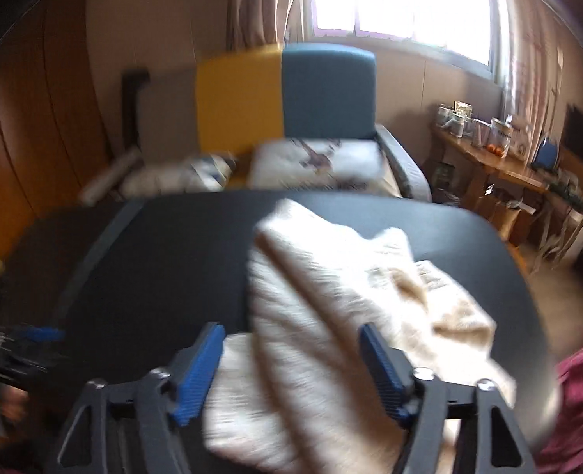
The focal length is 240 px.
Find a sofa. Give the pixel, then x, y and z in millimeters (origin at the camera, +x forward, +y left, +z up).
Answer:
(288, 89), at (805, 11, 570)

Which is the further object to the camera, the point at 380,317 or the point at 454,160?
the point at 454,160

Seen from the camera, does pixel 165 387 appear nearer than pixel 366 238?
Yes

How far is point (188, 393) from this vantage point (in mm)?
63

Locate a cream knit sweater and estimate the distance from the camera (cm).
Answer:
(335,300), 21.3 cm

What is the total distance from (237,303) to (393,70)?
1.209 m

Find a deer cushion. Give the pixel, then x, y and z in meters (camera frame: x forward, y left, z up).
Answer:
(319, 163), at (0.758, -0.091, 0.240)

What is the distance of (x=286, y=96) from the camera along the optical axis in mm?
818

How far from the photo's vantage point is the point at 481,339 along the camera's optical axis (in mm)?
236

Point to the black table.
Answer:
[159, 261]

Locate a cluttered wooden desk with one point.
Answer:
(502, 163)

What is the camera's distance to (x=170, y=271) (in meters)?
0.359

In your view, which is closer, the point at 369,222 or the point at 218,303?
the point at 218,303

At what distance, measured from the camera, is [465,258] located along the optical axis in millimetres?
359

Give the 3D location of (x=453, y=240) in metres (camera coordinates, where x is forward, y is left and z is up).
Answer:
(0.394, -0.317, 0.001)

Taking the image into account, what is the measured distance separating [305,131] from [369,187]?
35.3 cm

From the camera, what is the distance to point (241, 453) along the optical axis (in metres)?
0.145

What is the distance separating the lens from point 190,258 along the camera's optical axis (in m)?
0.382

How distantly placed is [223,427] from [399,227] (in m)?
0.420

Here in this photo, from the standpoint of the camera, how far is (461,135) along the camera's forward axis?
2.714ft

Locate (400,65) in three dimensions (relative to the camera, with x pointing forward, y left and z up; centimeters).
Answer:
(86.0, -52.0, 84.4)

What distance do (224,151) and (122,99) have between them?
2.250ft
